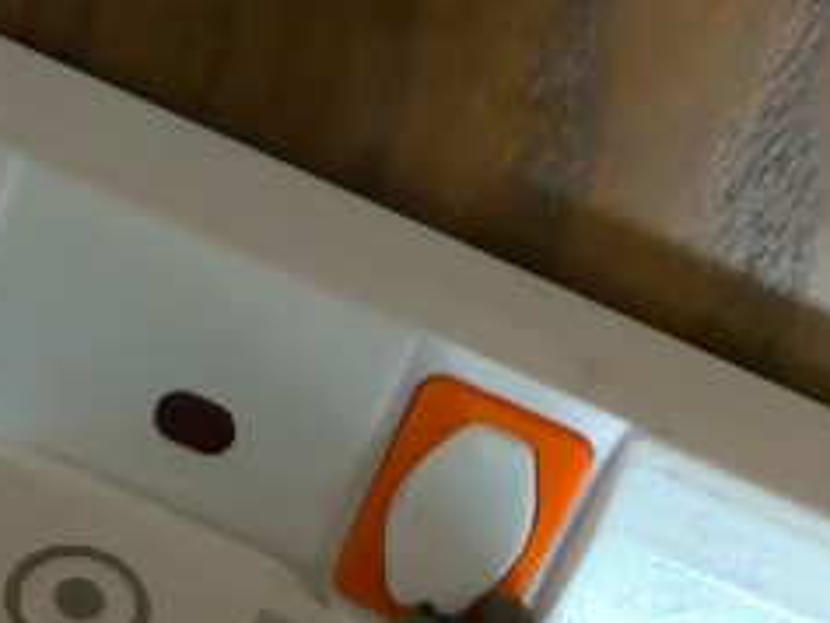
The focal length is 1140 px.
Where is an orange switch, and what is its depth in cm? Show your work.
Location: (485, 467)
Endpoints: (374, 476), (547, 553)
Size in the image = sqrt((547 - 374)^2 + (553 - 476)^2) = 189 px
Physical size ≈ 1.5 cm
Distance from the camera = focal length * physical size / size in the image = 1140 * 1.5 / 189 = 9.0 cm
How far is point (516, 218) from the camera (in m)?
0.10
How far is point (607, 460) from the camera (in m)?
0.09
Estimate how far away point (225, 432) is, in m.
0.09
